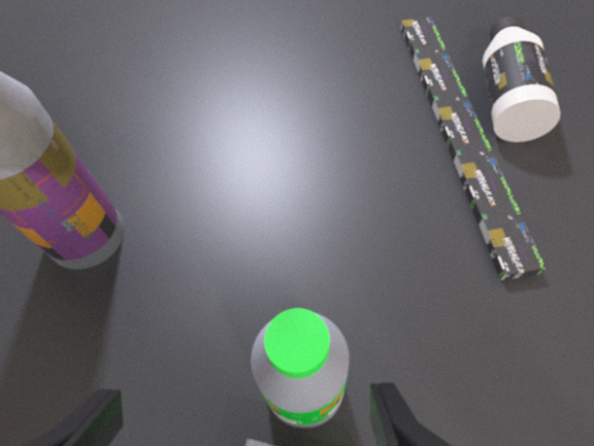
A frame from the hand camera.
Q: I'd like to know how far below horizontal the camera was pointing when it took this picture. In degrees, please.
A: 59°.
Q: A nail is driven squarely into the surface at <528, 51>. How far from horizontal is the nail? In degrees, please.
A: 87°.
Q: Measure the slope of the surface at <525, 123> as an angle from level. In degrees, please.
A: 90°.
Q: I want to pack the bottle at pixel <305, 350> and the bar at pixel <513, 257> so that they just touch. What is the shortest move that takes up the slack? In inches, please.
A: 5.3 inches.
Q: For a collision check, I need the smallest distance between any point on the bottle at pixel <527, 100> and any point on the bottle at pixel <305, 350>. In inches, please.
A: 9.1 inches.
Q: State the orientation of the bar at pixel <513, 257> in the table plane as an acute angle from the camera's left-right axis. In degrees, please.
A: 82°.
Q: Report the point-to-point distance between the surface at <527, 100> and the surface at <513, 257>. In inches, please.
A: 4.9 inches.
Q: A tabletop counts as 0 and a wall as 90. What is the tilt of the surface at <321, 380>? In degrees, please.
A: 59°.
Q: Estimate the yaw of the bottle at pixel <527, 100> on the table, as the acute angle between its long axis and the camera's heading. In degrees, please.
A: 9°.
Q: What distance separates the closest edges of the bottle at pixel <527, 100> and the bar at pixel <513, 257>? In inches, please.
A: 0.3 inches.
